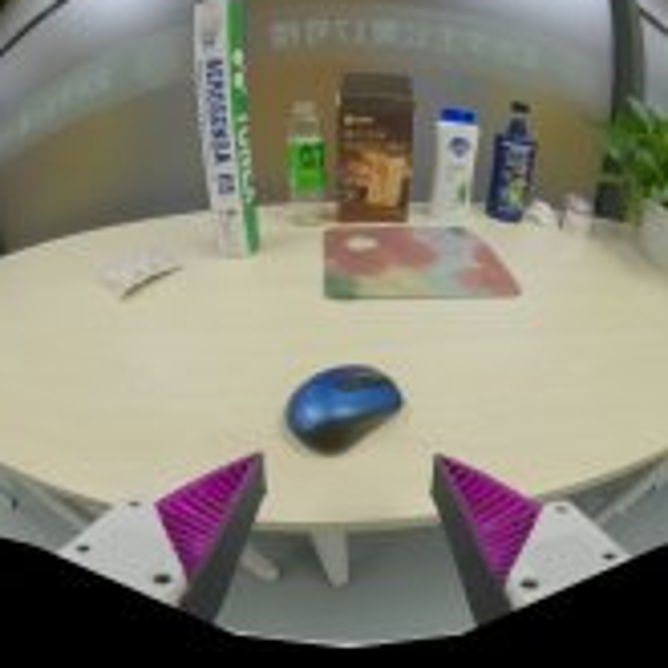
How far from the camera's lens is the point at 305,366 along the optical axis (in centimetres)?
33.0

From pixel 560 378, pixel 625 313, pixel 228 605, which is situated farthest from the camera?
pixel 228 605

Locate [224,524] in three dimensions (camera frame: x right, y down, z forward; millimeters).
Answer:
(-36, 62, 100)

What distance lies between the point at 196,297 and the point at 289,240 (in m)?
0.18

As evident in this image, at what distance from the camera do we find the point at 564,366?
31.1 centimetres

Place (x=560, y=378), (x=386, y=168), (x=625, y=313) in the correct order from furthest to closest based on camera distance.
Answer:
(x=386, y=168) → (x=625, y=313) → (x=560, y=378)

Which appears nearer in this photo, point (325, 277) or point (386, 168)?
point (325, 277)

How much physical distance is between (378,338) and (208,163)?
314mm

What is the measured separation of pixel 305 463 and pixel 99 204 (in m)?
0.88

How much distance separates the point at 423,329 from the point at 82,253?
676 mm

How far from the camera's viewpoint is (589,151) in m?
0.64

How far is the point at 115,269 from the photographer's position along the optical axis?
0.46 meters

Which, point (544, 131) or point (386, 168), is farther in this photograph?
point (544, 131)

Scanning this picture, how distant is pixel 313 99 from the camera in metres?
0.62

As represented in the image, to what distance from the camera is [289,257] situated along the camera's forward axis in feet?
1.63

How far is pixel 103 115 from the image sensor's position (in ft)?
1.90

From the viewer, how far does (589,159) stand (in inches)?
25.73

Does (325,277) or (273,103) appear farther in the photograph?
(273,103)

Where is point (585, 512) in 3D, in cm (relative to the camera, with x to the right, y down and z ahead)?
(78.6, 57.5, 79.4)

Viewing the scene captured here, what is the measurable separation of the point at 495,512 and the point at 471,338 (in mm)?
269

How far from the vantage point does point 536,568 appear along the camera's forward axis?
6.4 cm

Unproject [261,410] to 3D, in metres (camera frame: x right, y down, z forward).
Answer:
(-0.062, 0.065, 0.292)

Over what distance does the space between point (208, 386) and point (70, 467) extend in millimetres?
164
